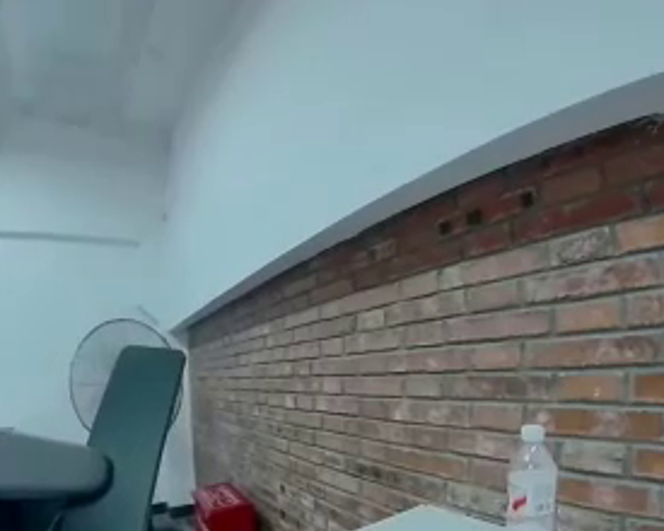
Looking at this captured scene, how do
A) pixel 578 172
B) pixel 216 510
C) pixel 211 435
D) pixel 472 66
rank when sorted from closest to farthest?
pixel 578 172
pixel 472 66
pixel 216 510
pixel 211 435

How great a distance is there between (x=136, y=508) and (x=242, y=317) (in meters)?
1.646

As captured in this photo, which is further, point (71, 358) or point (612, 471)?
point (71, 358)

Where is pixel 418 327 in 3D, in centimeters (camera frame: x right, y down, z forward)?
(20.6, 14.0, 84.2)

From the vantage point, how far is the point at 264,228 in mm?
1289

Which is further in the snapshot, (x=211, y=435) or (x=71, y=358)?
(x=71, y=358)

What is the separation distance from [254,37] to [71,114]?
2110 mm

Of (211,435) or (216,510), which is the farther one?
(211,435)

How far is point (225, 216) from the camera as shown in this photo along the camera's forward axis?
1650 mm

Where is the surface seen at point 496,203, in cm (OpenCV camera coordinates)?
(32.9, -13.5, 72.8)

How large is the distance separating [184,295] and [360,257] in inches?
59.14

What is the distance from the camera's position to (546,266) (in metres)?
0.617

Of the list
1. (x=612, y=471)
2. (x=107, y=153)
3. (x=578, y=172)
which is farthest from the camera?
(x=107, y=153)

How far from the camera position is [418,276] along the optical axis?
2.852 ft

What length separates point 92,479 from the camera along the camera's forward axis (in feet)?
0.477

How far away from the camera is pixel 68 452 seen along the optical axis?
147mm

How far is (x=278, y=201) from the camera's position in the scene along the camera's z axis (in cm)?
121.3

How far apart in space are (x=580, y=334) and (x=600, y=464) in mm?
220

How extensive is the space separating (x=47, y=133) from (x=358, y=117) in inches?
122.26

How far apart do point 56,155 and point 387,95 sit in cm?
305.1

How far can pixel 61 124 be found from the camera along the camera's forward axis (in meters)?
2.775

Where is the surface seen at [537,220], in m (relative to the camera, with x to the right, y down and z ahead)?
(0.378, -0.098, 0.649)

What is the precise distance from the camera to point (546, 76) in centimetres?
52.5
